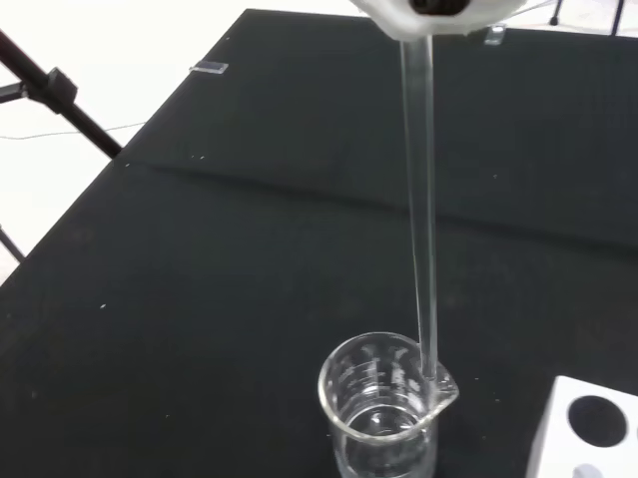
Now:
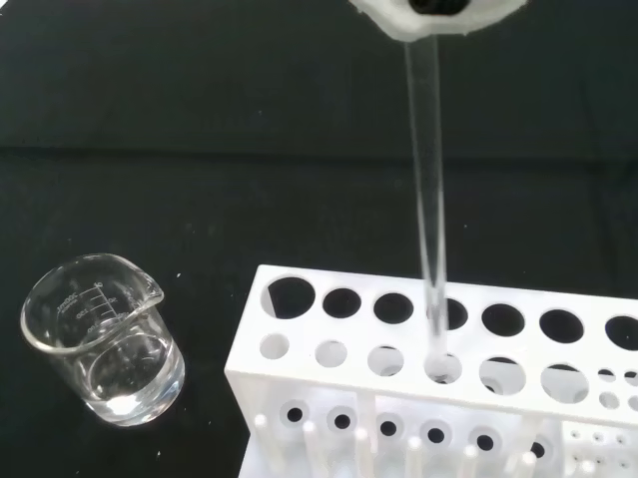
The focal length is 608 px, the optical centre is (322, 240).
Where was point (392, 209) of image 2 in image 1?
out of view
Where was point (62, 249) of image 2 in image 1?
[300, 296]
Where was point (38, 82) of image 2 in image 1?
[267, 117]
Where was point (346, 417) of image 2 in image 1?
out of view
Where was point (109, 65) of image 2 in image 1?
[335, 108]
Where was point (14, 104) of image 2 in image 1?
[246, 137]
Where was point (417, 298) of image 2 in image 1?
out of view
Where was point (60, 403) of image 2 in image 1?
[308, 462]
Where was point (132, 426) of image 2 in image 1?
out of view
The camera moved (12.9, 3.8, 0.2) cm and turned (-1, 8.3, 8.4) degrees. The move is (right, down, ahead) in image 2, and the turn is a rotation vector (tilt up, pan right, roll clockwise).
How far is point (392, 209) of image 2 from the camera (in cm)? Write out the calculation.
Same point in image 1: out of view, so can't triangulate
Depth ≈ 50.2 cm
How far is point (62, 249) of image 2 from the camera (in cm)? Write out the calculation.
Same point in image 1: (300, 296)
Lens distortion: small
Corrected for the turn = (300, 296) rotated by (1, -8.3, -8.4) degrees = (219, 295)
Disparity in x = 219 - 62 = 157 px
Pixels from centre = 219 - 322 = -103 px
Depth = (focal length × move right - pixels from centre × move ahead) / disparity = (608 × 12.9 - (-103) × 0.2) / 157 = (7843.2 - (-20.6)) / 157 = 7863.8 / 157 = 50.1 cm
